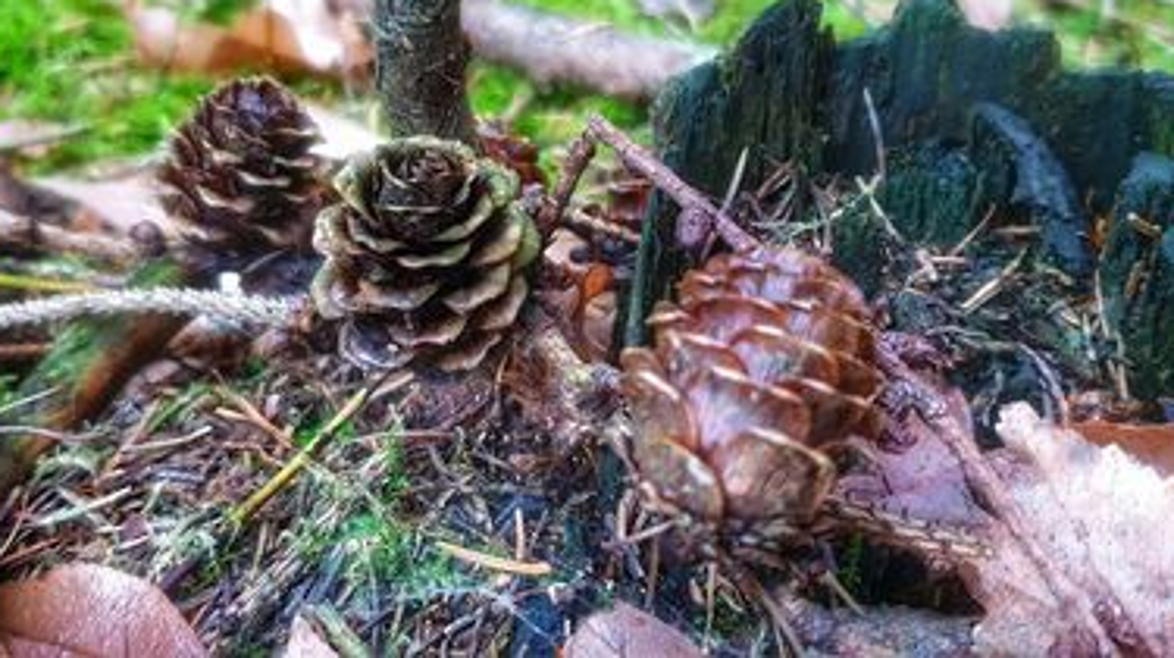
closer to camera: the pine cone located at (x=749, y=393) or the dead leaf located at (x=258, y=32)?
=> the pine cone
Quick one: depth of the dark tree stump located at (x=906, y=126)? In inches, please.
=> 10.9 inches
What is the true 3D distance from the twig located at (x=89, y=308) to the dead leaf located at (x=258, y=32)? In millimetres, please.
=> 127 millimetres
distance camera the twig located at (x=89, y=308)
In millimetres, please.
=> 282 millimetres
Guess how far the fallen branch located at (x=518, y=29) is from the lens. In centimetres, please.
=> 40.5 centimetres
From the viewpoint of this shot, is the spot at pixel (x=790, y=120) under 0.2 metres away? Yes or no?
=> no
